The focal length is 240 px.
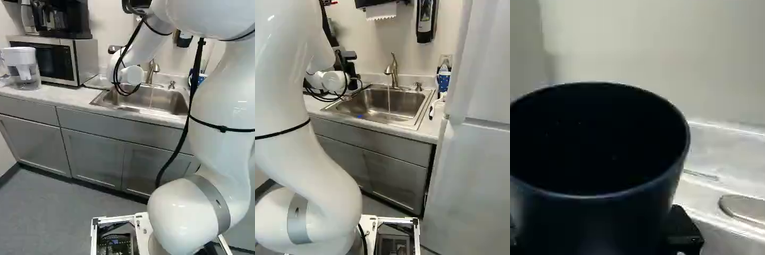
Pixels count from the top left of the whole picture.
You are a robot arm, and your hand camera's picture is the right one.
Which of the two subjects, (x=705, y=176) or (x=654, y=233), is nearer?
(x=654, y=233)

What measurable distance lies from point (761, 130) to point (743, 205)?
12.5 centimetres

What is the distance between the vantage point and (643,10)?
1.407ft

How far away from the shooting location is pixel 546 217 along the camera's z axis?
6.9cm

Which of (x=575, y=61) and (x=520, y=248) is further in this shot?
(x=575, y=61)

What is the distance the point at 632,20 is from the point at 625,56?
0.196 feet

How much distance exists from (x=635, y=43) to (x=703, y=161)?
0.814 feet

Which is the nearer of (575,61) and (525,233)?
(525,233)

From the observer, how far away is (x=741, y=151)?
440 mm

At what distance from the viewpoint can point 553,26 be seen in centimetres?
48.9

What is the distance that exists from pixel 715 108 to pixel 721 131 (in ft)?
0.141

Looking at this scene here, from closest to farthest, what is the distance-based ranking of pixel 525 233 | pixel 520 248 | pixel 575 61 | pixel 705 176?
pixel 525 233
pixel 520 248
pixel 705 176
pixel 575 61

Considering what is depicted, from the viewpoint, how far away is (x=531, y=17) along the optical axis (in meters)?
0.390

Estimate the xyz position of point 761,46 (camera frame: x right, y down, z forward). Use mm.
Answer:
(175, -115, 401)

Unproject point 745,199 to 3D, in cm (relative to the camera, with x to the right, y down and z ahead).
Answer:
(16.5, 11.6, 39.9)

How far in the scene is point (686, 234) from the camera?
12.6cm

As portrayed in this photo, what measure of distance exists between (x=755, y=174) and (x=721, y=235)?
13.7 cm

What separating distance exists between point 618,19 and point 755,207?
38.2 cm

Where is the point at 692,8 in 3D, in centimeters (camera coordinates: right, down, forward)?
(7.8, -17.9, 40.8)

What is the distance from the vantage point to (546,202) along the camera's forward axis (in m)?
0.065

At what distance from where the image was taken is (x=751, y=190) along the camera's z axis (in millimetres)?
432

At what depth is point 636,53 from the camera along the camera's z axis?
18.15 inches

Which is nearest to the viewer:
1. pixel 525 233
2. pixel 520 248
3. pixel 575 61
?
pixel 525 233
